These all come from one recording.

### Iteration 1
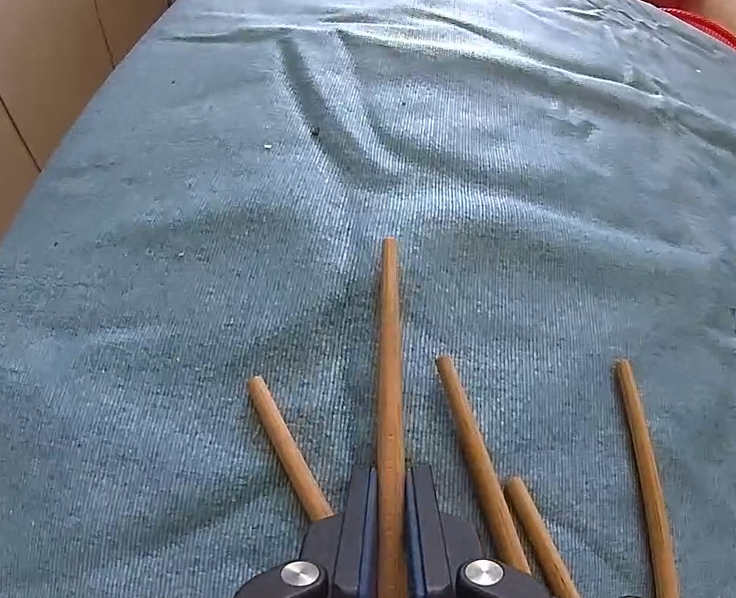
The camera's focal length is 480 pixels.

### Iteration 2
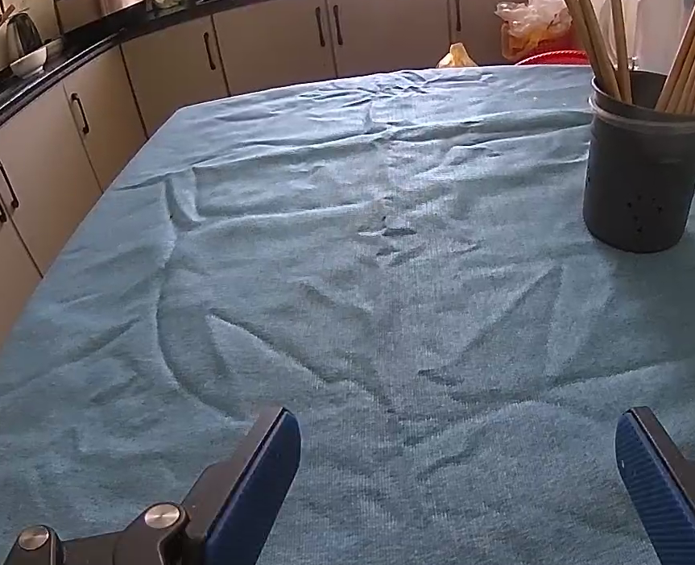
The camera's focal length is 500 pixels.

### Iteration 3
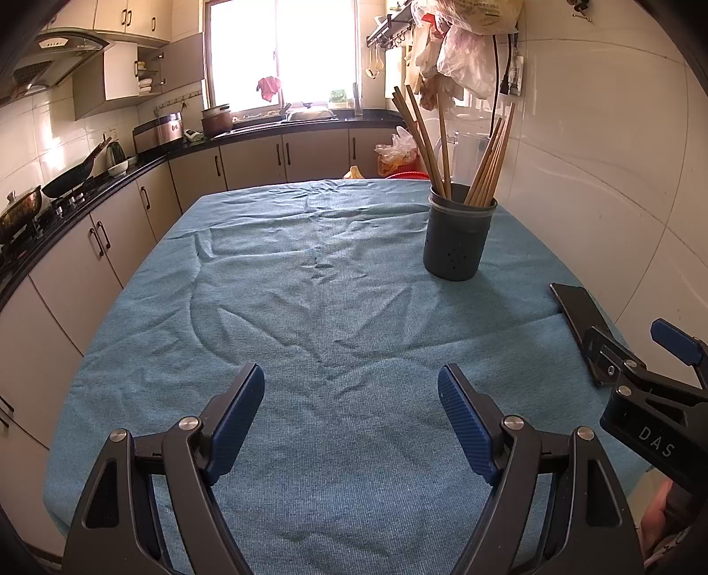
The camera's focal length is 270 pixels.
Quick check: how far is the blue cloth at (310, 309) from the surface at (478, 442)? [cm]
About 22.6 cm
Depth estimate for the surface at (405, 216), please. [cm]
About 44.5 cm
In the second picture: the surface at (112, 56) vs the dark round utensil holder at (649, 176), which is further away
The surface at (112, 56)
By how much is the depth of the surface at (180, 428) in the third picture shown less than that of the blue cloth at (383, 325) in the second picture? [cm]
20.5 cm
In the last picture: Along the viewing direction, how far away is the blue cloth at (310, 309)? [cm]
About 28.0 cm
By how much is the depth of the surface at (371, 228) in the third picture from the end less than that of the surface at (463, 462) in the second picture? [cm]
3.5 cm
